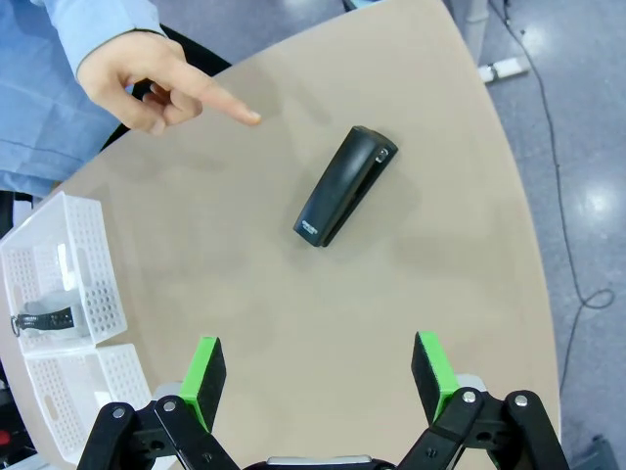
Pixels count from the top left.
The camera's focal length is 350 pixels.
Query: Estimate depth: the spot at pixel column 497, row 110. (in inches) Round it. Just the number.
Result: 42
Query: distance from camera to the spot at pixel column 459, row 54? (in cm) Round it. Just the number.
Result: 29
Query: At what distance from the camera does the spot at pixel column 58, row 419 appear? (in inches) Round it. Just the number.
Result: 19
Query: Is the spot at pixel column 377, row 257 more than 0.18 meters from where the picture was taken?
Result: Yes.
